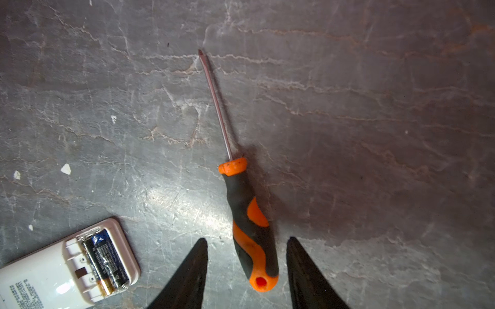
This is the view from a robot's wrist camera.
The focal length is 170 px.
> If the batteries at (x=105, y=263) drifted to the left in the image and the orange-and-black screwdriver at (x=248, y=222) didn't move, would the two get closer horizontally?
No.
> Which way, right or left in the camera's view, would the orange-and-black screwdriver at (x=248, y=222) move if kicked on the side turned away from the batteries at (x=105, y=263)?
Left.
